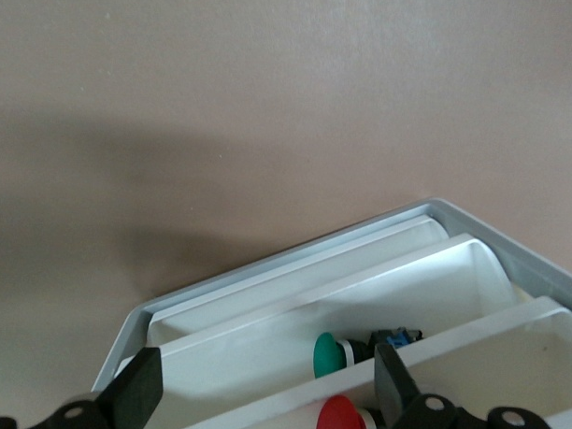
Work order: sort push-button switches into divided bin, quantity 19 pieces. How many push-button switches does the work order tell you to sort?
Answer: The work order says to sort 19 pieces.
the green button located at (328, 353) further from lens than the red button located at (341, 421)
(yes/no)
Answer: yes
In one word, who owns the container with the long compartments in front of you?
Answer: Unknown
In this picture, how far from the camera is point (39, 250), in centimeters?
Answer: Roughly 30.0 centimeters from the viewpoint.
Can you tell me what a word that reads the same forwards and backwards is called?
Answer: A palindrome
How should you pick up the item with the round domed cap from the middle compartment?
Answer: Lower the open fingers around it without hitting the compartment walls, then grip it gently by its sides and lift straight up.
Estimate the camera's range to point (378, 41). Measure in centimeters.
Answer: The depth is 26.8 centimeters.
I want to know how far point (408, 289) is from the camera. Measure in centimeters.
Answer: Around 23.8 centimeters.
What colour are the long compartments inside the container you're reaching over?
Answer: Off-white
